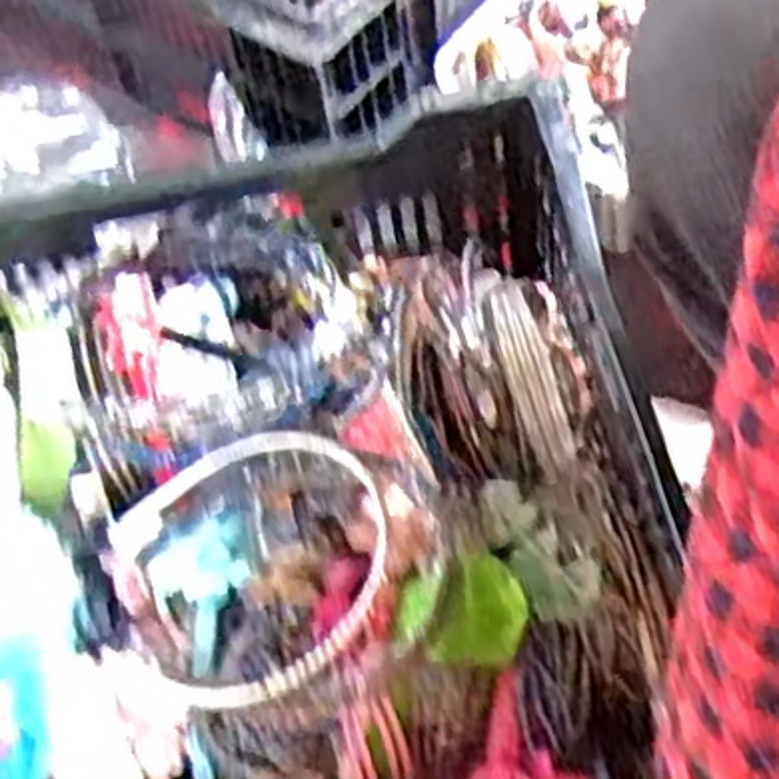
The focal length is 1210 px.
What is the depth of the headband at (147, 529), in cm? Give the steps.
Opposite edges: (113, 582), (367, 467)
Physical span ≈ 12.3 cm
Span in the image = √((367 − 113)² + (582 − 467)²) = 279 px
Depth = focal length × physical span / span in the image = 1210 × 12.3 / 279 = 53.3 cm
